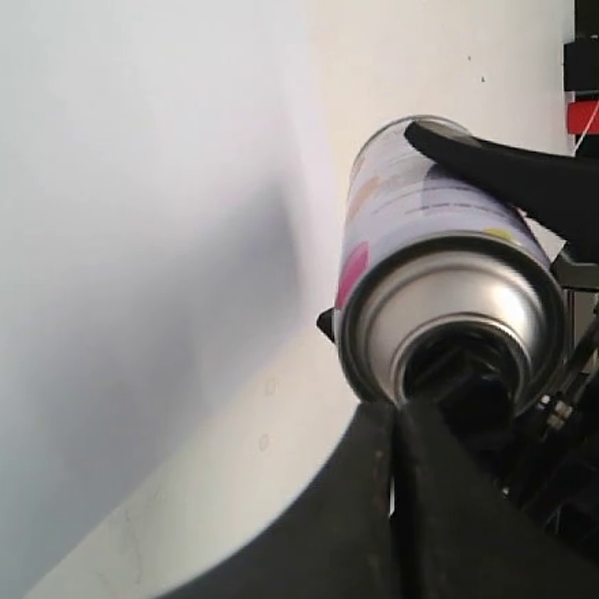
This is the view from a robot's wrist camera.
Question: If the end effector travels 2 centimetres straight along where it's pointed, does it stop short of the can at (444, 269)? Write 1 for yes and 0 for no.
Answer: 1

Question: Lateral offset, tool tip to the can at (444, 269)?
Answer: 1.0 centimetres right

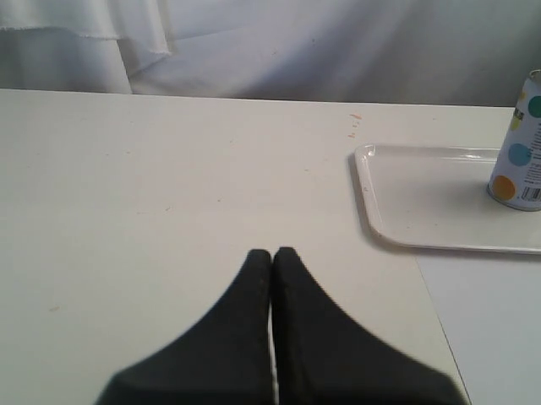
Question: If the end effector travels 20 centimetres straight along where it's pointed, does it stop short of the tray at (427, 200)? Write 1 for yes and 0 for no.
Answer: 1

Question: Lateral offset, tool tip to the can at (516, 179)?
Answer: 26.0 centimetres right

